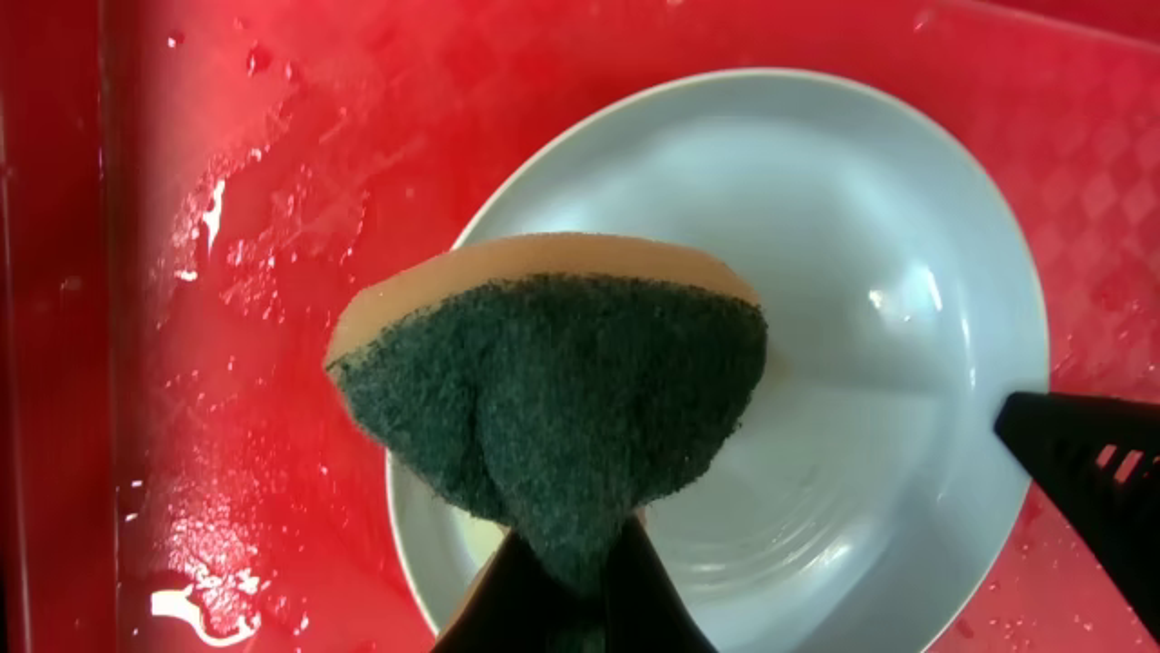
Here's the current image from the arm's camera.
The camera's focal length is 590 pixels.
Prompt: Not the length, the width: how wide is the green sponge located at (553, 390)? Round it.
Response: 0.04m

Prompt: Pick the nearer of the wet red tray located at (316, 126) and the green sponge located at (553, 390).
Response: the green sponge

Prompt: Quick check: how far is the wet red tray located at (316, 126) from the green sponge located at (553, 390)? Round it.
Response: 0.10m

